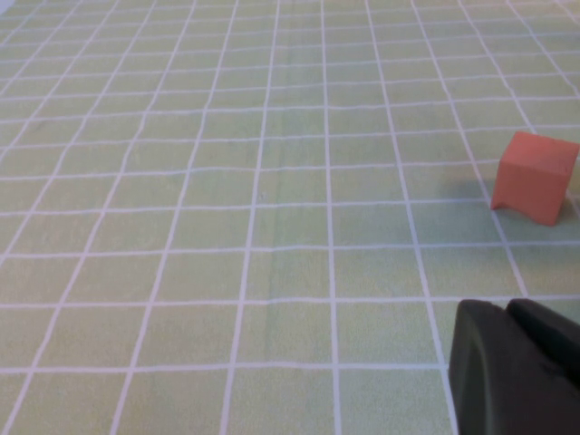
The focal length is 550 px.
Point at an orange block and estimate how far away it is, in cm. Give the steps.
Position in the image: (535, 177)
Endpoints: (522, 213), (545, 137)
Apparent size = √((545 − 522)² + (213 − 137)²) = 79 px
Physical size ≈ 4.7 cm
Depth = focal length × physical size ÷ apparent size = 550 × 4.7 ÷ 79 = 32.7 cm
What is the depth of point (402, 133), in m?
0.410
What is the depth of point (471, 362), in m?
0.085
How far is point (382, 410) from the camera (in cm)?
24.4
